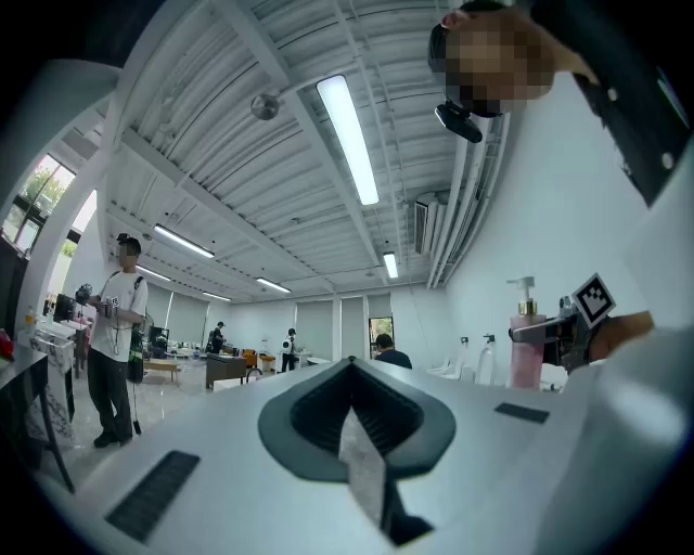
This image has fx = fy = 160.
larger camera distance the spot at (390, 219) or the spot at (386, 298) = spot at (386, 298)
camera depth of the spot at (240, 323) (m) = 5.62
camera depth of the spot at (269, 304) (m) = 5.63
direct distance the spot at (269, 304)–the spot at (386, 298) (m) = 4.12
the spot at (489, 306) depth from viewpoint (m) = 1.93
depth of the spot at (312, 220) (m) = 2.37
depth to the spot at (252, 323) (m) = 5.51
